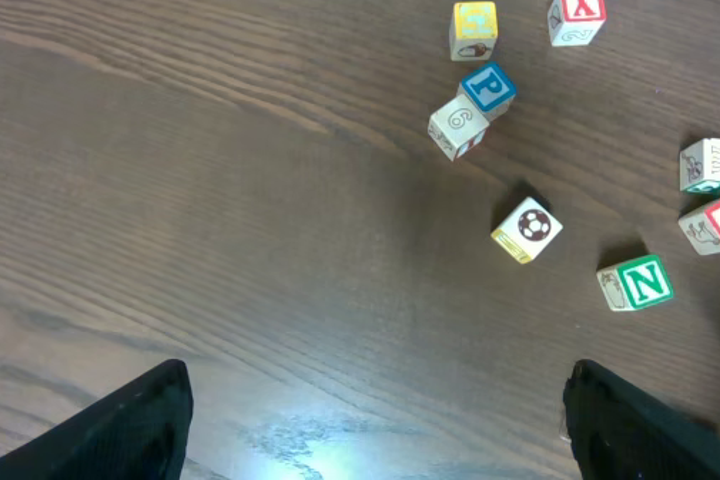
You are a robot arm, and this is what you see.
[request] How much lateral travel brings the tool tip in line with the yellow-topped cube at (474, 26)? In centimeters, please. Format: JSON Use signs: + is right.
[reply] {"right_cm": 7.3}
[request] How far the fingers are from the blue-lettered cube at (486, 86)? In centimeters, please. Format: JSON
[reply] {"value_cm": 27.7}
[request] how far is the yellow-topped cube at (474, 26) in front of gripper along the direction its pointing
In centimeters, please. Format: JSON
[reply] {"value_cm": 29.4}
